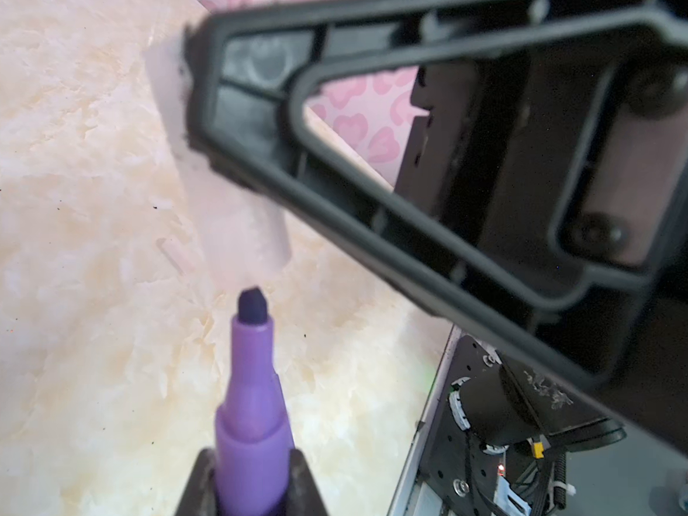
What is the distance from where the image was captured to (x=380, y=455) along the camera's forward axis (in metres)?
0.369

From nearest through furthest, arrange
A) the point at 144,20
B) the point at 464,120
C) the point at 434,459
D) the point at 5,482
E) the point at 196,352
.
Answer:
the point at 464,120, the point at 5,482, the point at 196,352, the point at 434,459, the point at 144,20

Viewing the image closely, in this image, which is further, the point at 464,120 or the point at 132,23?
the point at 132,23

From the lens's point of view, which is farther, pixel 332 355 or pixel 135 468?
pixel 332 355

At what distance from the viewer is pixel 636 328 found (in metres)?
0.078

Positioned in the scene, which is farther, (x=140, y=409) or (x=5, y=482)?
(x=140, y=409)

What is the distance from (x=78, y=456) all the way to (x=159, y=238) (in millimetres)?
181

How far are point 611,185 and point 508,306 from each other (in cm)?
2.5

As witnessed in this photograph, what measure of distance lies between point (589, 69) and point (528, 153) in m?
0.014

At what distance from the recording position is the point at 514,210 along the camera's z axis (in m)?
0.082

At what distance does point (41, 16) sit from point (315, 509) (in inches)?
22.85

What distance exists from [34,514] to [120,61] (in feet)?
1.506

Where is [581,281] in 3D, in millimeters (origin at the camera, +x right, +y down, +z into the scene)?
(36, 3, 73)

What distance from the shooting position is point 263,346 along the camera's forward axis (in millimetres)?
66

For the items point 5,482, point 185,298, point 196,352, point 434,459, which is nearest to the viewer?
point 5,482

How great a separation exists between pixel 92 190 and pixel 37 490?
0.231 m

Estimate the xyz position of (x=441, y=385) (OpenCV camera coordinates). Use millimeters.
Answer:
(97, 129, 467)

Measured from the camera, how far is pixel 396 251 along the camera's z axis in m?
0.064

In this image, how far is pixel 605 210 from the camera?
78 millimetres

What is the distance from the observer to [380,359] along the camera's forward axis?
0.432m

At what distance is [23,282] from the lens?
24.5 cm

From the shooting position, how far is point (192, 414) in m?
0.278

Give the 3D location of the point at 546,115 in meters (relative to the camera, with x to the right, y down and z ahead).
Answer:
(0.033, -0.023, 0.078)
